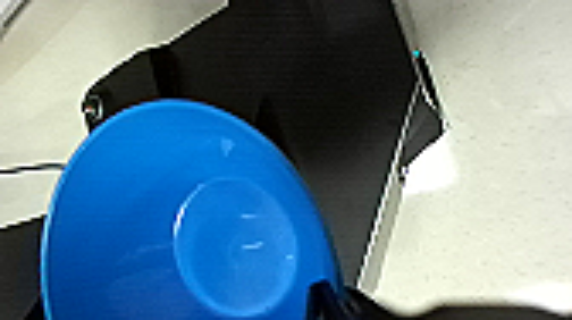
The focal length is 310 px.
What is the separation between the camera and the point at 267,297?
0.173 meters

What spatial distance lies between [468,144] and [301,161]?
394mm

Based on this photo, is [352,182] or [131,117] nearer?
[131,117]

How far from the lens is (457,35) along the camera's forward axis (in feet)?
1.971

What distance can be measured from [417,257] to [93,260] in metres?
0.681

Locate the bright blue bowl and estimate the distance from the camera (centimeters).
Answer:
(188, 222), 19.1 centimeters

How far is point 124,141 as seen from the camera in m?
0.158

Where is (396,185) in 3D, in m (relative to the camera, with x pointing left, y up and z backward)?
(-0.161, -0.037, -0.444)

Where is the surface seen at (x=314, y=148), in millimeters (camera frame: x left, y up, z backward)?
(-42, 17, -434)

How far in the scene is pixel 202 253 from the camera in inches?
7.28

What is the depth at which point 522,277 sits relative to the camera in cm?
62.2

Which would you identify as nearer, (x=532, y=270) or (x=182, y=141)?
(x=182, y=141)

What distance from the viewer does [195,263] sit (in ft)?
0.609

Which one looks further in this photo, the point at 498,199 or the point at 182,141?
the point at 498,199

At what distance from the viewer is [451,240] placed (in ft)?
2.165

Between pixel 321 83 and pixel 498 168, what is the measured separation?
0.434 meters

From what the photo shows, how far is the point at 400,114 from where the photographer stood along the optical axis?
38.4cm

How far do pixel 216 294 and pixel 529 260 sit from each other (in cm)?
69.4
